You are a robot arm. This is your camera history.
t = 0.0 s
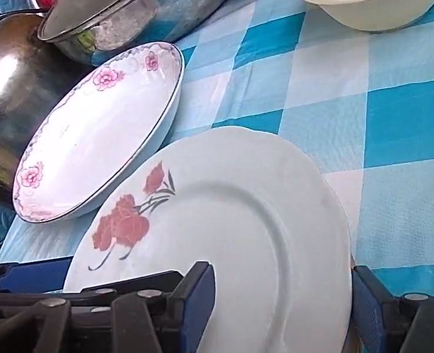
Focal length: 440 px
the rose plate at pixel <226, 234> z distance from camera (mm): 182
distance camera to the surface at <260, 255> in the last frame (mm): 165
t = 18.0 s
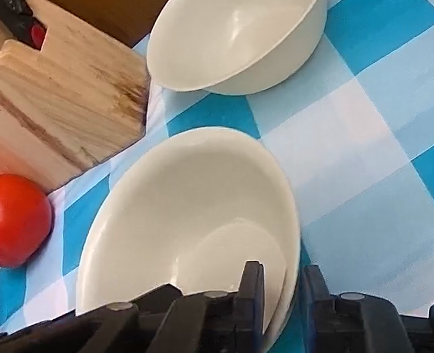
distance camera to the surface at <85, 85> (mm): 267
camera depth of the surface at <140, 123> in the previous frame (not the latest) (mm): 346
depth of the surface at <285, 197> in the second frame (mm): 139
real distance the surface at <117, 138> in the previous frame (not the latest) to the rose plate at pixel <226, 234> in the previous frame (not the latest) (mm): 202
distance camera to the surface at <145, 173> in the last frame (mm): 182
